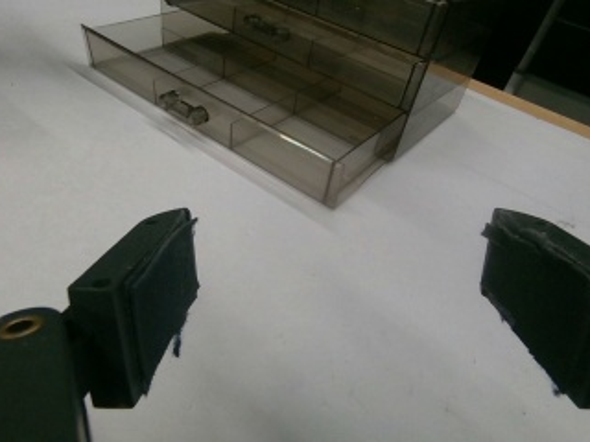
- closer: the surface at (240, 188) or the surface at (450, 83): surface at (240, 188)
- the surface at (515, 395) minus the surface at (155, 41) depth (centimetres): -19
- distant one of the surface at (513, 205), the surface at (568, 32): surface at (568, 32)
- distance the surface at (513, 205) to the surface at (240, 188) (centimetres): 18
